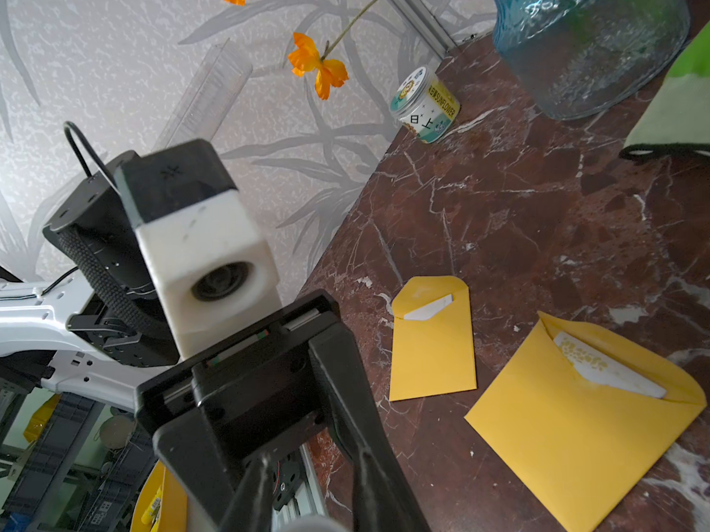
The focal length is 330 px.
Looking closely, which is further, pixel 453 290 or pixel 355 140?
pixel 355 140

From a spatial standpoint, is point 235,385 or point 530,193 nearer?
point 235,385

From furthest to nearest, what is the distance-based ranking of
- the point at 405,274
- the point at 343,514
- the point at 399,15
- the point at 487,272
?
1. the point at 399,15
2. the point at 405,274
3. the point at 487,272
4. the point at 343,514

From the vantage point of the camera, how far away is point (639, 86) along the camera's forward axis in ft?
1.180

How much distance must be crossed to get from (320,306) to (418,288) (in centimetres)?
27.5

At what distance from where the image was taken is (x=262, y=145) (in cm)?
70.1

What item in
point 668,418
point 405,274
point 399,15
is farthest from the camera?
point 399,15

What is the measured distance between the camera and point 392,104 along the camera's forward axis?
1.985ft

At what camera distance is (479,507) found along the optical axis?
279 millimetres

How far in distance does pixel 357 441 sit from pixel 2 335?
1.062ft

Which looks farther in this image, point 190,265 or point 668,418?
point 668,418

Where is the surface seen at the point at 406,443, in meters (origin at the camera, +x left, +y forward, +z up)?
(-0.053, 0.356, -0.178)

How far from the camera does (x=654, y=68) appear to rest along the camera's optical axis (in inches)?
13.98

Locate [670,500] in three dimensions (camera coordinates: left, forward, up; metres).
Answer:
(-0.181, 0.214, -0.128)

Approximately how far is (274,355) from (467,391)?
0.844 ft

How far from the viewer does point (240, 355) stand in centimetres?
13.9

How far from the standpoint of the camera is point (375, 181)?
0.724 metres

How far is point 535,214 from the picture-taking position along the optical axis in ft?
1.242

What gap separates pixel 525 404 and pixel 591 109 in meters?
0.295

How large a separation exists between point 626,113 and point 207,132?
2.120ft

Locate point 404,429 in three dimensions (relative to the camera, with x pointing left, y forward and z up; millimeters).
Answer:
(-52, 367, -169)

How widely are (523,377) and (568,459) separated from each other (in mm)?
64

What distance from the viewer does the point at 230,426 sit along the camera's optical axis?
137 mm
